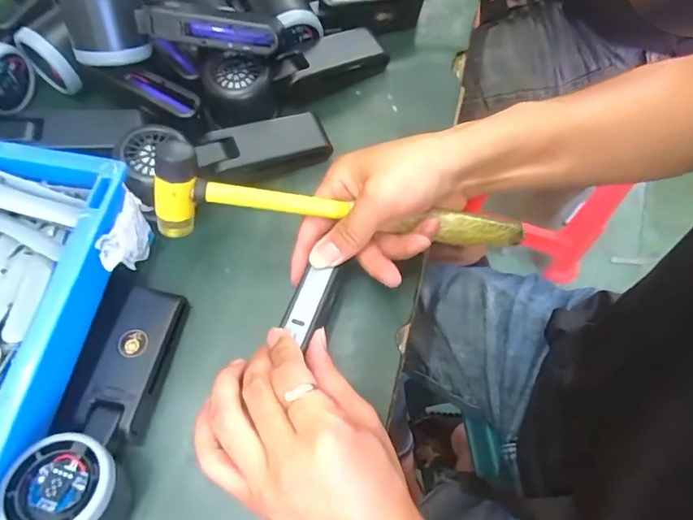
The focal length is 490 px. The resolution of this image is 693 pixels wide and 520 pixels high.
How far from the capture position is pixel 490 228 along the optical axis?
1.194 feet

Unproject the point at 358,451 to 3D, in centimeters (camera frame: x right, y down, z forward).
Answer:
(0.6, 10.0, 25.4)

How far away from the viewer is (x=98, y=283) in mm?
333

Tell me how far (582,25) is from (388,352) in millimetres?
588

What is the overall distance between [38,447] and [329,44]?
37.2cm

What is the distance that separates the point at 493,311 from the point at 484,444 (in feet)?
0.60

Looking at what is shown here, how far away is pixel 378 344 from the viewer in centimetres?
36.1

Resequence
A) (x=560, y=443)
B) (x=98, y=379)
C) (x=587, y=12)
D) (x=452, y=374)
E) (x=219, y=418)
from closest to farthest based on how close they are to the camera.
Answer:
(x=219, y=418), (x=98, y=379), (x=560, y=443), (x=452, y=374), (x=587, y=12)

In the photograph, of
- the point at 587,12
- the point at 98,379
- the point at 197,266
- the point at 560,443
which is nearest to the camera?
the point at 98,379

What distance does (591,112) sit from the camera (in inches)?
13.80

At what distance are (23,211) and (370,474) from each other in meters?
0.28

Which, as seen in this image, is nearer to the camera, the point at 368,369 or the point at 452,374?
the point at 368,369

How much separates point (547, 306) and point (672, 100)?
0.889 feet

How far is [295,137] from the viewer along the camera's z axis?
394 millimetres

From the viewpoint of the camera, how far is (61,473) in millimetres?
276

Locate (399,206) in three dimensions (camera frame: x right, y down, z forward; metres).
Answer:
(0.034, -0.035, 0.316)

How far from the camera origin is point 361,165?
1.079ft

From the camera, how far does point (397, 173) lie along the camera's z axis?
1.039 feet

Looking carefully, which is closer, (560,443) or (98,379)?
(98,379)

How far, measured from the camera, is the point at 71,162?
315 millimetres

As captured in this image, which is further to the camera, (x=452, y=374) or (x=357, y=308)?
(x=452, y=374)

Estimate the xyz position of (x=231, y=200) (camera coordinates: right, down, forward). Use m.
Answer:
(-0.075, -0.039, 0.317)

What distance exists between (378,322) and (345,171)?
0.12m
